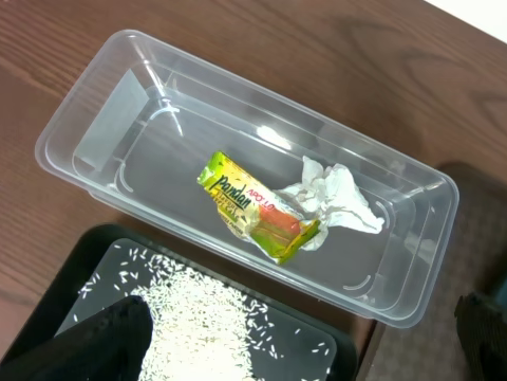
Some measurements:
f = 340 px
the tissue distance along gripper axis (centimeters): 23.0
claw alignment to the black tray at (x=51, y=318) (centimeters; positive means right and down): (-22.2, +16.2)
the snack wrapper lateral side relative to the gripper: left
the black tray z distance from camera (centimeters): 30.1
